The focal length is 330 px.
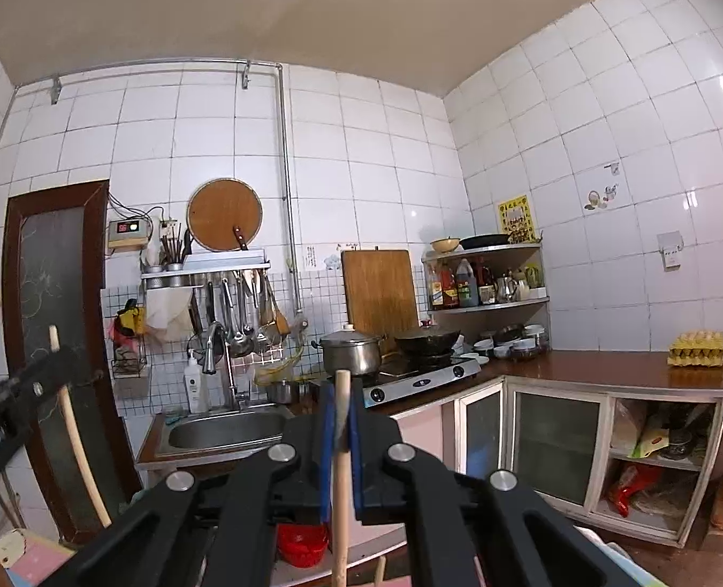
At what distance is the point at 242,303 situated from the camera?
1.423 metres

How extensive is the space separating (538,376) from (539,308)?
2.171 ft

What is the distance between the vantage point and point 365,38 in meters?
1.561

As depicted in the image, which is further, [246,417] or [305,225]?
[305,225]

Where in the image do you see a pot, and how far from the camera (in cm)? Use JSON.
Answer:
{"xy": [351, 353], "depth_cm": 128.1}

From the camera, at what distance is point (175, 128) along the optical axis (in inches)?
53.83

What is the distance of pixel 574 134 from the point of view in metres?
1.440

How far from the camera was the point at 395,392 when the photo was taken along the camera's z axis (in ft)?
4.012

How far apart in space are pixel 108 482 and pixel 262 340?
1130 mm

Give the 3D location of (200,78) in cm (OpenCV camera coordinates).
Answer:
(-89.6, -125.2, 143.7)

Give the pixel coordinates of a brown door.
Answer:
(52, 277)

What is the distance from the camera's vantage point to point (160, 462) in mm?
747

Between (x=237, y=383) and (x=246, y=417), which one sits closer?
(x=246, y=417)

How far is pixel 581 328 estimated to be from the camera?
61.86 inches

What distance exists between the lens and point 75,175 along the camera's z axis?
110.0cm

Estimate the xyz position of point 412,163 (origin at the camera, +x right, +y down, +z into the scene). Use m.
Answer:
(0.347, -0.865, 2.064)

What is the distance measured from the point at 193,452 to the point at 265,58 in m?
2.088

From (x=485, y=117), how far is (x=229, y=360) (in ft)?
7.308

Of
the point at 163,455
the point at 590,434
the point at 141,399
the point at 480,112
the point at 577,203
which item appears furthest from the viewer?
the point at 480,112
